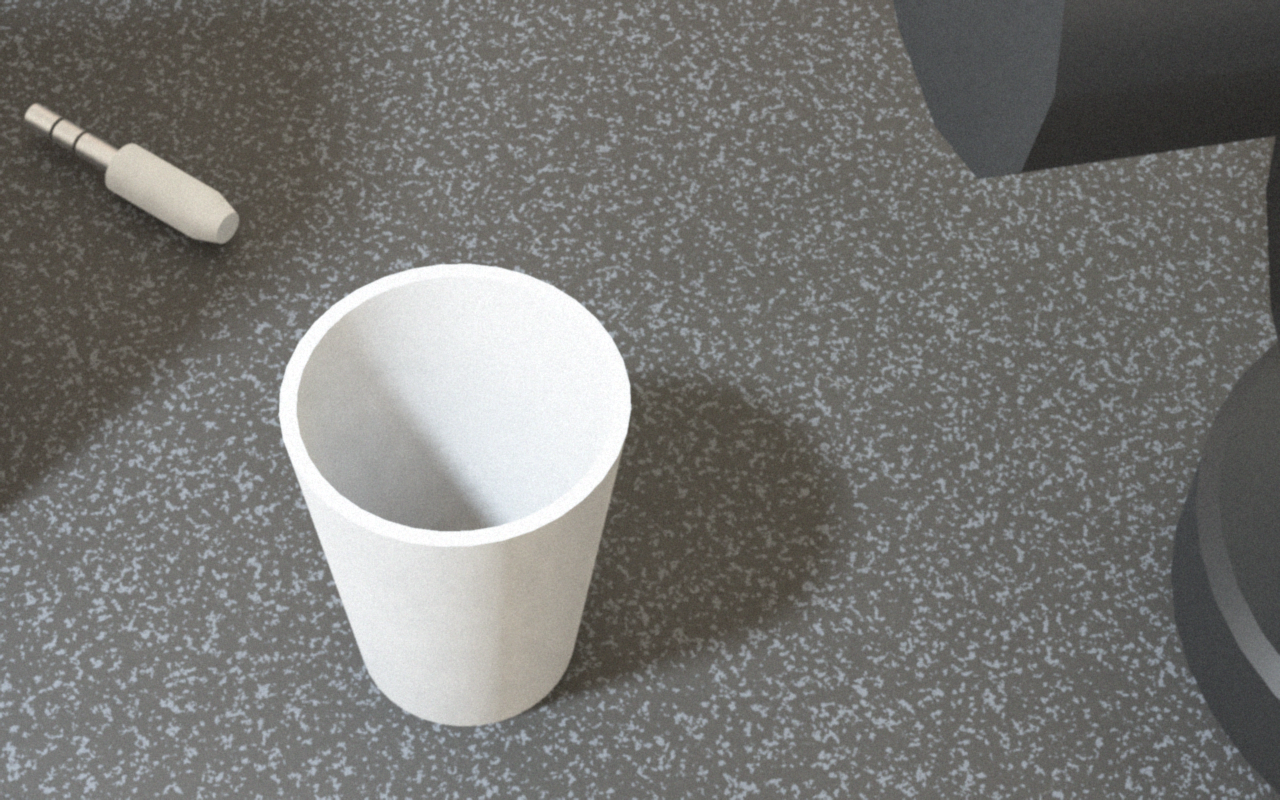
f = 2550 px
> How wide do my fingers need to spread to hold the cup?
6.2 cm
> Tell me the distance from the camera to the cup.
53.7 cm
> how far is the plug seen at (x=144, y=179) from the cup seen at (x=459, y=451) in real life
12.5 cm
> The plug is how far from the camera?
60.8 cm
